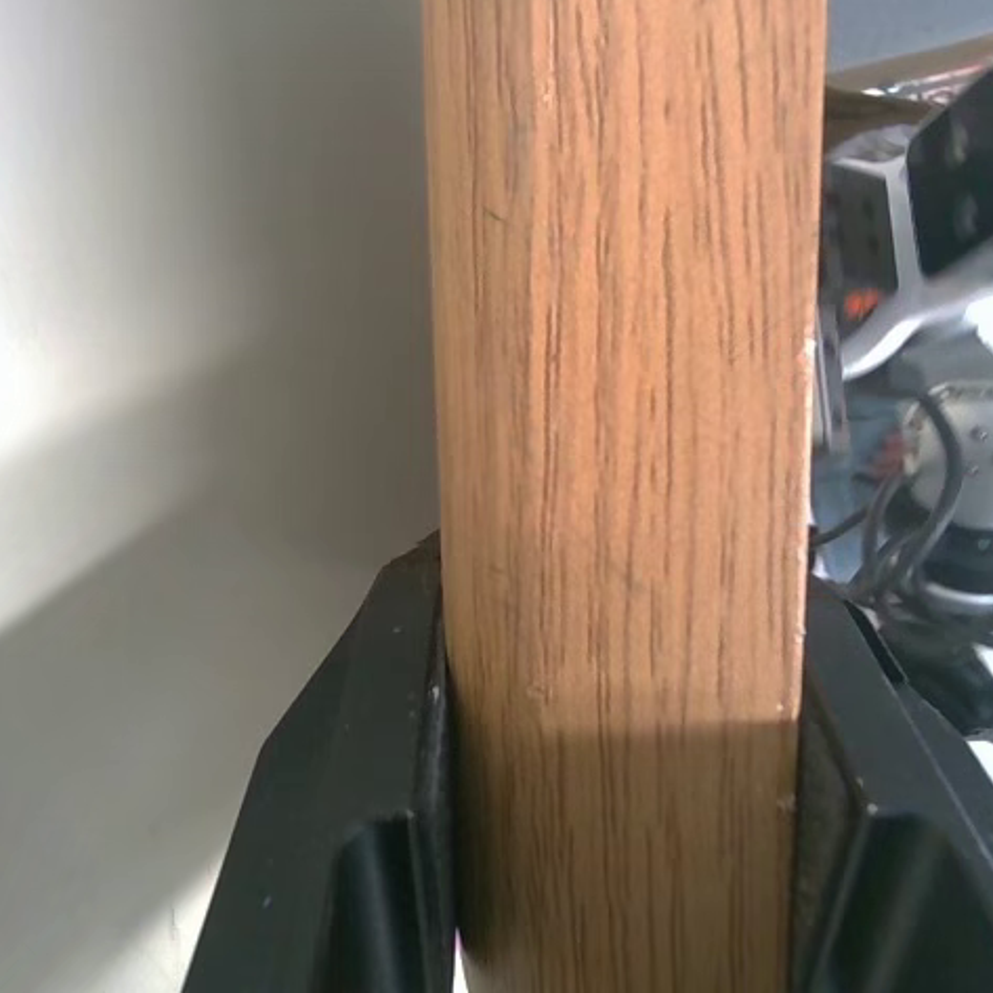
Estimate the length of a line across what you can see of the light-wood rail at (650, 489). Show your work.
Physical size ≈ 2.8 cm
Endpoints: (441, 489), (807, 489)
Size in the image = 807 - 441 = 366 px
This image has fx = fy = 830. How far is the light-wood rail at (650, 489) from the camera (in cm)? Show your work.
Distance from the camera = focal length * physical size / size in the image = 830 * 2.8 / 366 = 6.3 cm
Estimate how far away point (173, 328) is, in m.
0.118
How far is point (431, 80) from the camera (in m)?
0.064
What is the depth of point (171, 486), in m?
0.116
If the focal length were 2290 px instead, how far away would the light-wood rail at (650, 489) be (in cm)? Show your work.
Distance from the camera = focal length * physical size / size in the image = 2290 * 2.8 / 366 = 17.5 cm
